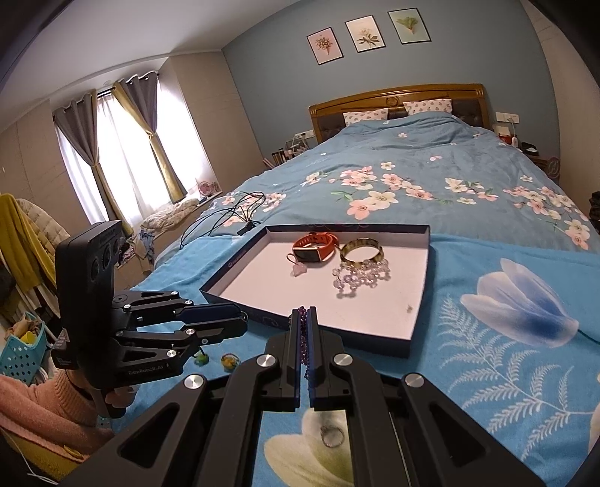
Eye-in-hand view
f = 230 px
Along the viewing direction, how far away is the spot at pixel (327, 197) (feet)? Answer in a sentence.
The spot at pixel (327, 197) sits 2.1 feet from the camera.
Estimate depth: the spot at pixel (251, 121). (in feet) Answer in a sentence.
Along the camera's viewing axis, the spot at pixel (251, 121) is 8.6 feet out.
what depth is the spot at pixel (238, 121) at
(in feet) Answer in a sentence.
By my estimate, the spot at pixel (238, 121) is 8.2 feet from the camera.
camera to the spot at pixel (494, 287) distance pls
(in feet) Answer in a sentence.
The spot at pixel (494, 287) has a depth from the camera of 0.6 feet.
depth from camera for the spot at pixel (292, 402)
(in feet) Answer in a sentence.
The distance from the camera to the spot at pixel (292, 402) is 0.2 feet.
Quick one: depth of the spot at pixel (245, 136) (feet)? Answer in a sentence.
The spot at pixel (245, 136) lies at roughly 8.6 feet from the camera.
Estimate how far from the lens the spot at pixel (167, 214) is. (in feet) Answer in a sentence.
The distance between the lens and the spot at pixel (167, 214) is 6.7 feet.
